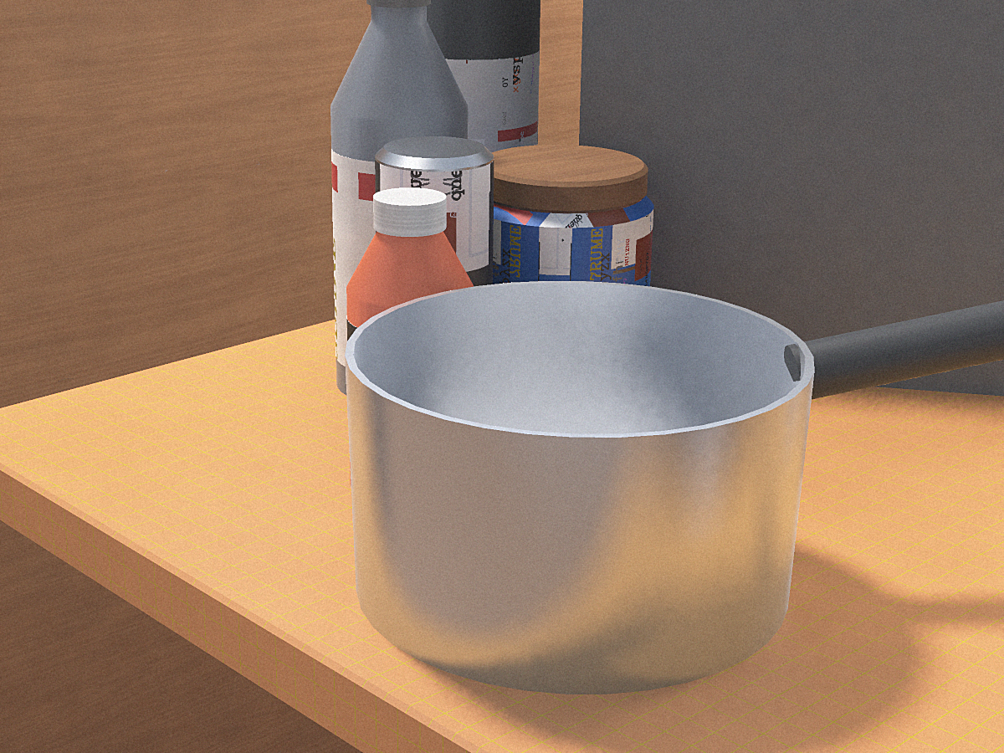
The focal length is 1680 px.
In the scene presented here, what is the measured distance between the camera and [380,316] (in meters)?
0.646

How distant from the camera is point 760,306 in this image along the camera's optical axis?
85.0cm

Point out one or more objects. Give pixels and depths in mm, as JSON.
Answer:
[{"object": "pot", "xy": [594, 512], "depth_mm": 545}]

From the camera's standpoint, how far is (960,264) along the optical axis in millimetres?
825

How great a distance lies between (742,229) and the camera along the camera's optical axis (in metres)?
0.838

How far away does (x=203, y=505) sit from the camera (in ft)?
2.324

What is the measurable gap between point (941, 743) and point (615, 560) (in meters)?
0.120

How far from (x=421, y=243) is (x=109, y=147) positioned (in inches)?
21.16

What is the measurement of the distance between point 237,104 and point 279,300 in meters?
0.159

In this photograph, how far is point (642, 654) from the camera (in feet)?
1.861

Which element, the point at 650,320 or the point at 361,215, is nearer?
the point at 650,320

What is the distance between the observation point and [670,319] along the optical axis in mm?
684

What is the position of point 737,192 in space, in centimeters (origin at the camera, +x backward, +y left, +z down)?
(-83.3, -11.6, -9.1)

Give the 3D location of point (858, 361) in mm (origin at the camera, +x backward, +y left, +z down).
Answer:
(-618, -131, -6)

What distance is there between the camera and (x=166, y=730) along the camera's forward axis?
4.359 feet

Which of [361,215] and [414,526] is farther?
[361,215]

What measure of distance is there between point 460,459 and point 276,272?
29.95 inches

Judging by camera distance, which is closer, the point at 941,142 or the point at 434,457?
the point at 434,457
